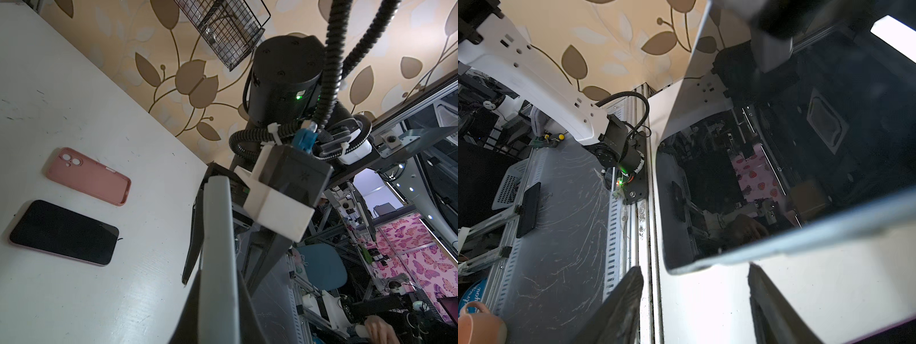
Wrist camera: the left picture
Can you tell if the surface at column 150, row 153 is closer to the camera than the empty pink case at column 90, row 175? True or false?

false

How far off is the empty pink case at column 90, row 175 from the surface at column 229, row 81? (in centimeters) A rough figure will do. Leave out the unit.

50

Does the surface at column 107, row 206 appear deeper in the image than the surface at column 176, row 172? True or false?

false

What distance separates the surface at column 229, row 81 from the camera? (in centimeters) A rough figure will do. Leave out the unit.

66

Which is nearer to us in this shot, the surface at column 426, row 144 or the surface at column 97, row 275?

surface at column 97, row 275

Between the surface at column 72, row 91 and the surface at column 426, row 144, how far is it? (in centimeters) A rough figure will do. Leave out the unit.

104

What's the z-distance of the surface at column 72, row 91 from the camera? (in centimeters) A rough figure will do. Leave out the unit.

46

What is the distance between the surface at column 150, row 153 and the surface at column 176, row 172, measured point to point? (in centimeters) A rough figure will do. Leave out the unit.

10

